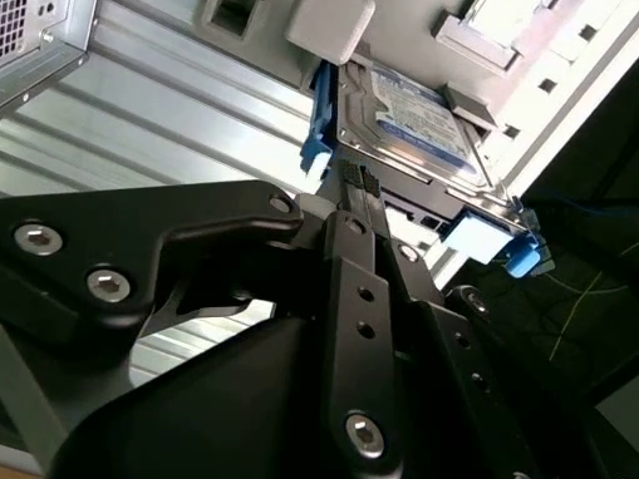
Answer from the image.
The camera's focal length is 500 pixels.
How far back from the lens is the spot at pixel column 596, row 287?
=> About 146.3 cm
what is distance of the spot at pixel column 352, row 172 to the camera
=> About 16.2 cm
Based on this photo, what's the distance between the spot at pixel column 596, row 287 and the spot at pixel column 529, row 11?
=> About 138.4 cm
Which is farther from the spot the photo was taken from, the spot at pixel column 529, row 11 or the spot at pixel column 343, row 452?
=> The spot at pixel column 529, row 11
